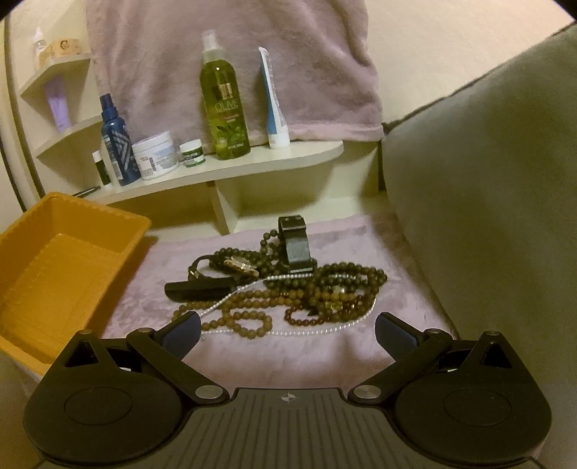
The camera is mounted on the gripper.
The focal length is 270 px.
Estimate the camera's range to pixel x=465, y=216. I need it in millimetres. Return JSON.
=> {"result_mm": 168}
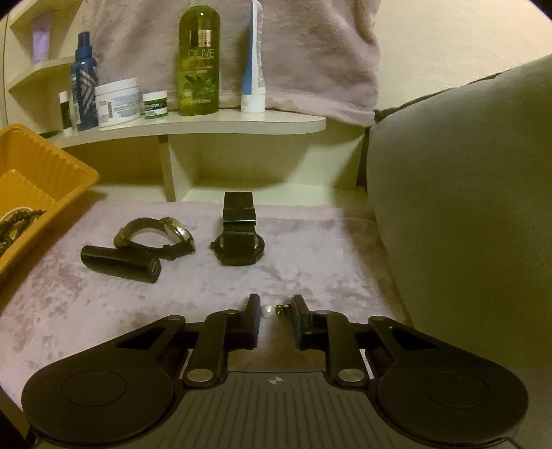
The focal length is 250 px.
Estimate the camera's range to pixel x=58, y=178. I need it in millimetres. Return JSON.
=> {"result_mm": 251}
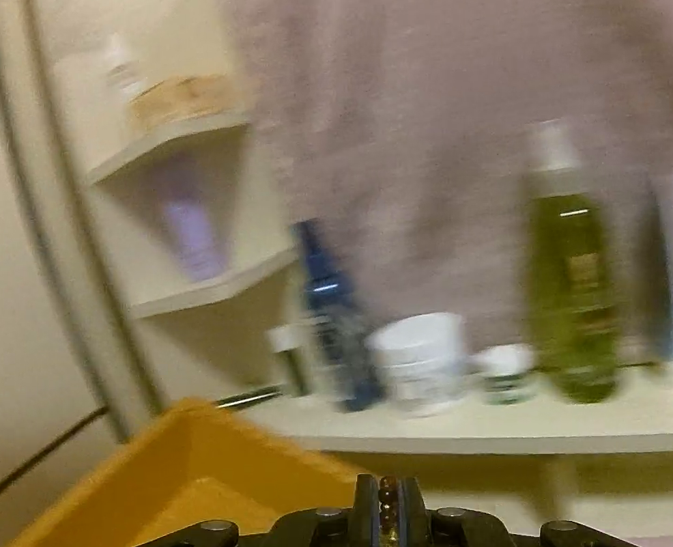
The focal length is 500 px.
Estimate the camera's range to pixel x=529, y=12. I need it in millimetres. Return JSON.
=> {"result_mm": 277}
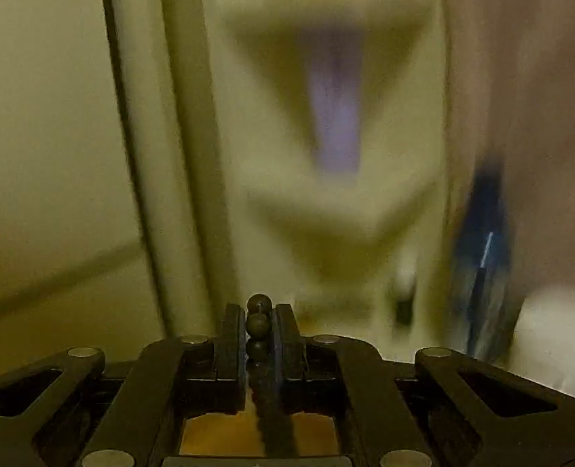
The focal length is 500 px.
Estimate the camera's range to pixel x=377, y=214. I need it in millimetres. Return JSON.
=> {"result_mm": 298}
